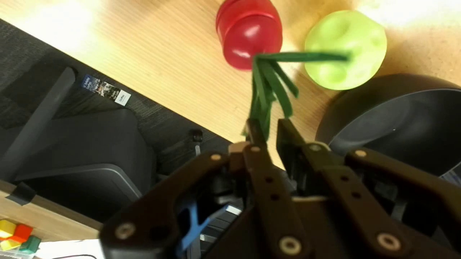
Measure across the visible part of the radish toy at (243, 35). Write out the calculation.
True span ≈ 4.9 cm
Edge pixels: (218, 35), (282, 35)
Span in the image = 282 − 218 = 64 px
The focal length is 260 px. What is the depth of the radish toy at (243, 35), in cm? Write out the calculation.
Depth = focal length × true span ÷ span in the image = 260 × 4.9 ÷ 64 = 19.9 cm
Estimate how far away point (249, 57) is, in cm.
20.2
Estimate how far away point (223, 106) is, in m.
0.29
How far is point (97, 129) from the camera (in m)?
1.22
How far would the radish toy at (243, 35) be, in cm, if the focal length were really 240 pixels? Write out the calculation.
Depth = focal length × true span ÷ span in the image = 240 × 4.9 ÷ 64 = 18.4 cm
